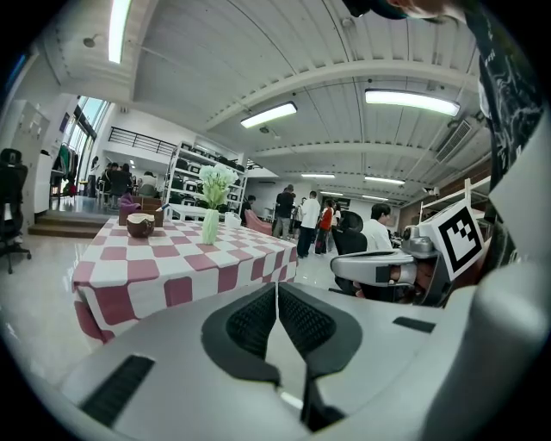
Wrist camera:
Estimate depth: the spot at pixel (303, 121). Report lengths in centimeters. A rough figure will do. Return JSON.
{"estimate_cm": 227}
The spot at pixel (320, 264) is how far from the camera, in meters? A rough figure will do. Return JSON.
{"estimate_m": 2.59}
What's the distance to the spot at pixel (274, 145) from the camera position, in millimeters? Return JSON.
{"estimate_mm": 3561}
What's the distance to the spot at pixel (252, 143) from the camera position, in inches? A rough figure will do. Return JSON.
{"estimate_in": 143}
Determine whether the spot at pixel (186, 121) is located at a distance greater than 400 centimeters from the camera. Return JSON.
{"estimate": false}
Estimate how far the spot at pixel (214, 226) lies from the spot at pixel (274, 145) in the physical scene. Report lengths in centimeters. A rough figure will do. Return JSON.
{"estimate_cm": 386}
